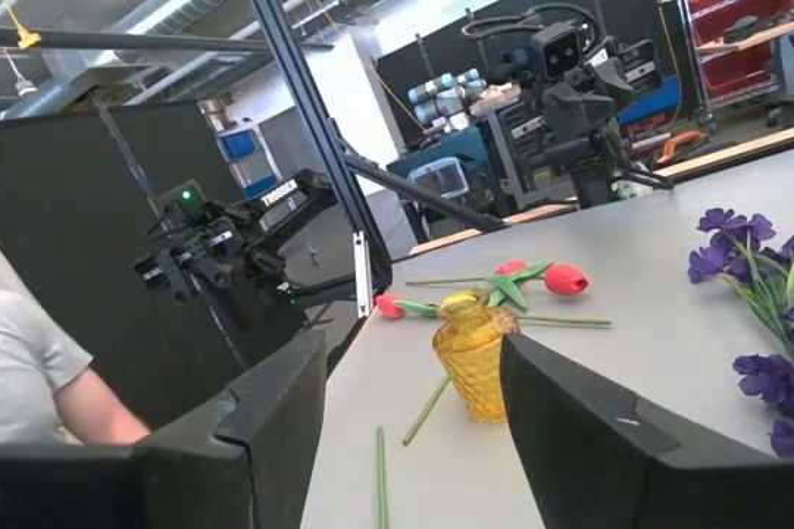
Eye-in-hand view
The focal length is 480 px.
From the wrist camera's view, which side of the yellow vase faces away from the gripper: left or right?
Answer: Right
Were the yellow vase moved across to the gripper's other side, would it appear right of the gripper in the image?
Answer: No
